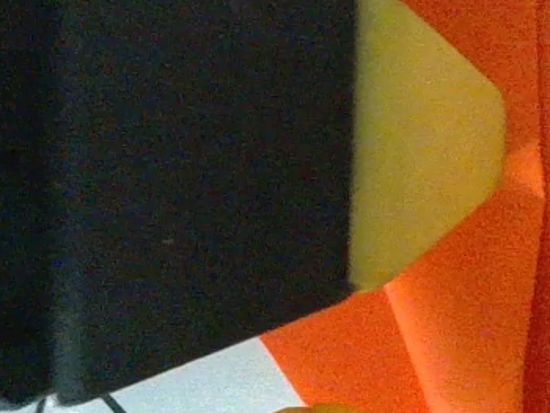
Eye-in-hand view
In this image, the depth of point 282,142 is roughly 7 cm.
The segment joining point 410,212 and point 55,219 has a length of 4 cm.
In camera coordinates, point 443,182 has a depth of 8 cm.
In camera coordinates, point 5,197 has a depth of 7 cm.
